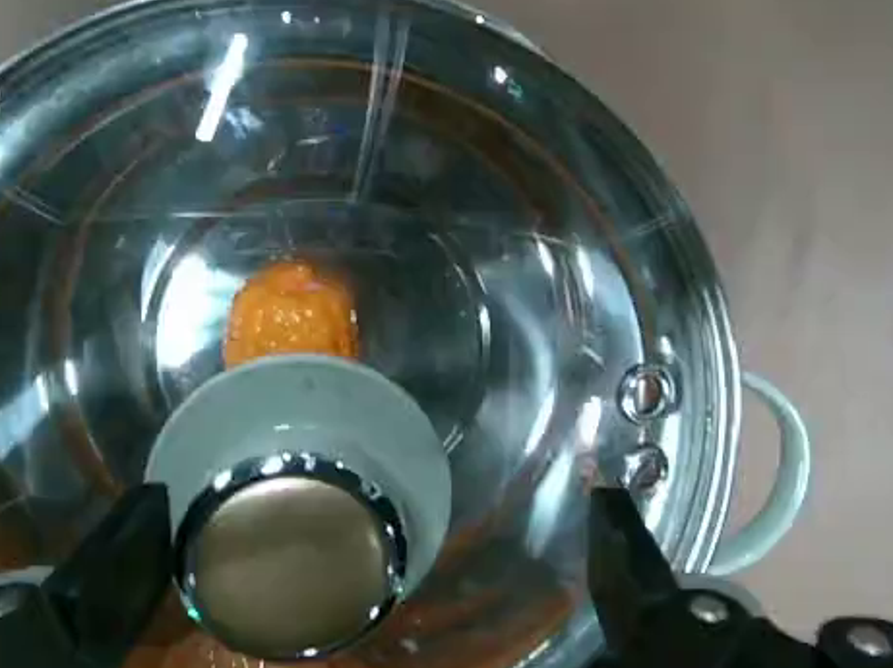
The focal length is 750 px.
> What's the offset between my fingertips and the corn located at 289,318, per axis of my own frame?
Left: 3.3 centimeters / up: 2.3 centimeters / forward: 7.4 centimeters
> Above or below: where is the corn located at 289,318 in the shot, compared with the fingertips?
Above
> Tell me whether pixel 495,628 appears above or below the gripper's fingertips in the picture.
Below
